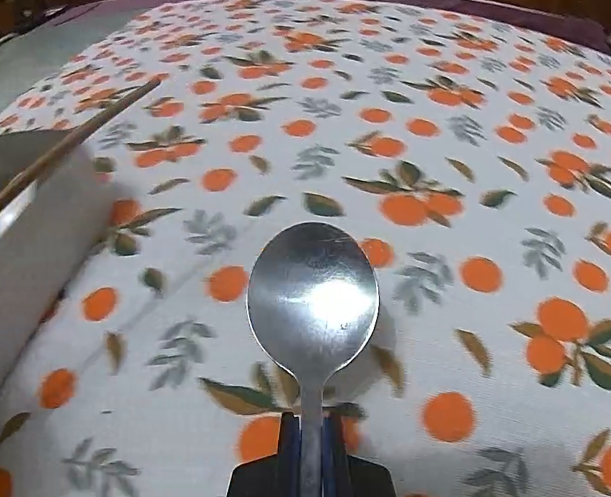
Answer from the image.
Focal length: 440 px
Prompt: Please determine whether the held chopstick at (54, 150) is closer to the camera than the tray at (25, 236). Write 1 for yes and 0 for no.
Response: 1

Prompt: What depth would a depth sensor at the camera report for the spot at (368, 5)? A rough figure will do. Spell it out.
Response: fifty centimetres

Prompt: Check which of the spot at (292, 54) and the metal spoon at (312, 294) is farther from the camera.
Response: the spot at (292, 54)

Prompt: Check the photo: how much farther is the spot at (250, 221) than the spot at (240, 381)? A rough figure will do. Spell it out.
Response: six centimetres

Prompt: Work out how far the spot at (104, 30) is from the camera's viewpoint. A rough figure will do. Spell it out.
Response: fifty-nine centimetres

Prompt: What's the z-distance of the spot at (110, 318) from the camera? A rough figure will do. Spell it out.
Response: twenty centimetres

